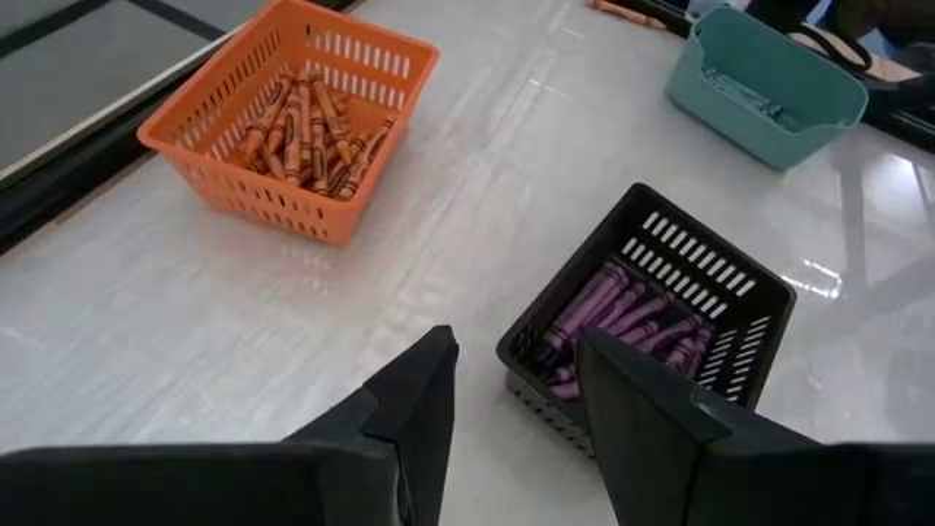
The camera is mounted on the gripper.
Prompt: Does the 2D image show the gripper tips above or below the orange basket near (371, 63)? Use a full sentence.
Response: In the 2D image, the gripper tips are below the orange basket near (371, 63).

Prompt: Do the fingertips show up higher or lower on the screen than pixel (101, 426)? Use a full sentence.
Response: The fingertips are higher in the picture.

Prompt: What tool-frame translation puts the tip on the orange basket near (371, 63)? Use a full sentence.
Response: My fingers reach the orange basket near (371, 63) once I move 0.082 meters left, 0.077 meters up and 0.264 meters forward.

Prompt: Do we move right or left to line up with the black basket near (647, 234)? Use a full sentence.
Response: To bring the tool in line with the black basket near (647, 234), nudge it right.

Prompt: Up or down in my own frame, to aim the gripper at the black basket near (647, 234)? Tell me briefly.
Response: It's down in the gripper's frame.

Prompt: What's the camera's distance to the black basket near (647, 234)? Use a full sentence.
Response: The camera is separated from the black basket near (647, 234) by 0.307 meters.

